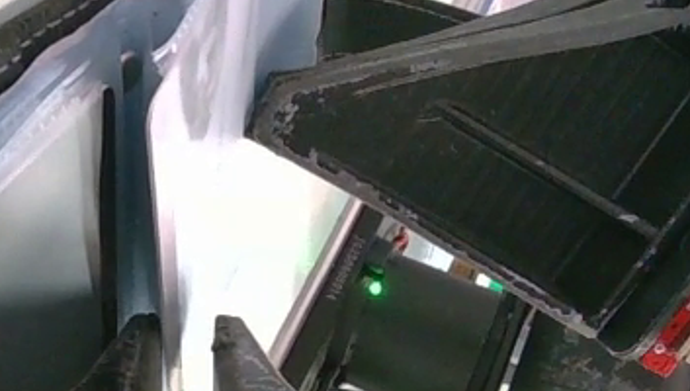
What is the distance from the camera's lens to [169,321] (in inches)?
5.45

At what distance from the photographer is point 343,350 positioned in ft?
1.168

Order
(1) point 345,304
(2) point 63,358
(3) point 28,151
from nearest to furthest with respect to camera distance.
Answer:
(3) point 28,151 < (2) point 63,358 < (1) point 345,304

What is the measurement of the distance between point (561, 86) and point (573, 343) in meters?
0.189

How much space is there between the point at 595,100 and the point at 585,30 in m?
0.015

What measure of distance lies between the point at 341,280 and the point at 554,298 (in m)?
0.182

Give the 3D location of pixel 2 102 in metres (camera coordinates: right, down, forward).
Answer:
(-0.039, -0.011, 0.091)

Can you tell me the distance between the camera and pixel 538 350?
1.125 feet

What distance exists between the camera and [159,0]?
0.119 m

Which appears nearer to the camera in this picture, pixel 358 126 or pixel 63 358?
pixel 63 358

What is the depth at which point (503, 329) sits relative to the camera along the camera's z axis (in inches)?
14.10

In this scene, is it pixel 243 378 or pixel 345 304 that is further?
pixel 345 304

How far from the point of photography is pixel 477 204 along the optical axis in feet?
0.595

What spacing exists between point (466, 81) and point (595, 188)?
36mm

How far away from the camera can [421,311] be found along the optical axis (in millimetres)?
358

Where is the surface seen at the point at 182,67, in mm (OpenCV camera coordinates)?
(-24, -19, 123)

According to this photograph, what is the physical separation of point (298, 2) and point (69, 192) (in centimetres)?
8.0

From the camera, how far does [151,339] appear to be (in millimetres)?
126

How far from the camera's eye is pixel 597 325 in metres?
0.181

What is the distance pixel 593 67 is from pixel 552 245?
0.037m

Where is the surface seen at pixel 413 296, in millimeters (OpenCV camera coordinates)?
(27, 43, 362)

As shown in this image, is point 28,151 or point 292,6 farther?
point 292,6

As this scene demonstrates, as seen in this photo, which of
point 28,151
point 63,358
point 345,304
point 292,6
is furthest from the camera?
point 345,304
